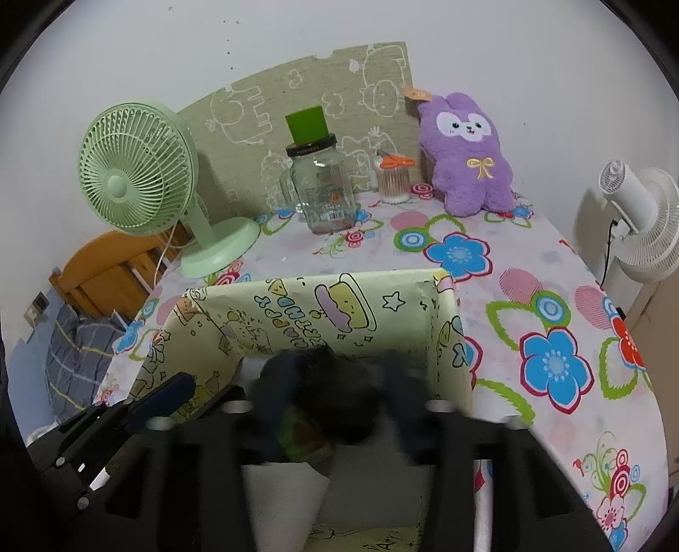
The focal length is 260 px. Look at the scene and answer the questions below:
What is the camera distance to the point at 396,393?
0.083 metres

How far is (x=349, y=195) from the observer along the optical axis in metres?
0.367

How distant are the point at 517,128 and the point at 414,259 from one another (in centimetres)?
39.4

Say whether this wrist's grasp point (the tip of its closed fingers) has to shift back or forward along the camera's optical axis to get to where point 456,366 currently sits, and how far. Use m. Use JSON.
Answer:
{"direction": "back", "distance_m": 0.031}

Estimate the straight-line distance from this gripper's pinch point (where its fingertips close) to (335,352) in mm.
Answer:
69

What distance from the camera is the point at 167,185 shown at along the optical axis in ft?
0.887

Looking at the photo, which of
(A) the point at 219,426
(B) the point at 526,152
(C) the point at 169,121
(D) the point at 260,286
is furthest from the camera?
(B) the point at 526,152

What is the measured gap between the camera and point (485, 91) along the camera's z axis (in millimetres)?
316

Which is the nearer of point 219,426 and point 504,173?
point 219,426

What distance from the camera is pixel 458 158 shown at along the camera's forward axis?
31.1 cm

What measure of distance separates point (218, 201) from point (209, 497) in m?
0.577

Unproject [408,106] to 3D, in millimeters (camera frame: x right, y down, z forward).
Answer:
(125, -325, 365)

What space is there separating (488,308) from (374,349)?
0.420ft

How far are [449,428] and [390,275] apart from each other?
0.099 m

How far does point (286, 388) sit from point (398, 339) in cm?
10.6

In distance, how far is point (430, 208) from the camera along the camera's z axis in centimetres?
38.0

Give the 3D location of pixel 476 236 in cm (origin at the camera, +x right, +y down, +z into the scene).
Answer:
(18.4, -7.2, 30.6)

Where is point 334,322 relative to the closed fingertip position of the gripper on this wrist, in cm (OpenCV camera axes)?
(-0.3, -1.5, 4.7)

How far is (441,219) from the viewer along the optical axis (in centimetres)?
35.1

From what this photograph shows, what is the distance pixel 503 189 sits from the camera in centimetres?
31.0

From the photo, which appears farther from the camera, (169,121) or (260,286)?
(169,121)

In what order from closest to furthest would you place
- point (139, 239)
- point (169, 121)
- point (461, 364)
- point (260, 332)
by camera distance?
point (461, 364) < point (260, 332) < point (169, 121) < point (139, 239)

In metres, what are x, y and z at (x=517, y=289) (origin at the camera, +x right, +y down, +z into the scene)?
(0.190, -0.001, 0.229)

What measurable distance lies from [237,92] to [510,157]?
54.8cm

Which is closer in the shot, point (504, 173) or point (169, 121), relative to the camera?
point (169, 121)

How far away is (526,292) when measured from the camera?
0.730ft

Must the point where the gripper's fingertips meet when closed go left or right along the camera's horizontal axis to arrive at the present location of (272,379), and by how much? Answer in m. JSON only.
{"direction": "left", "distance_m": 0.026}
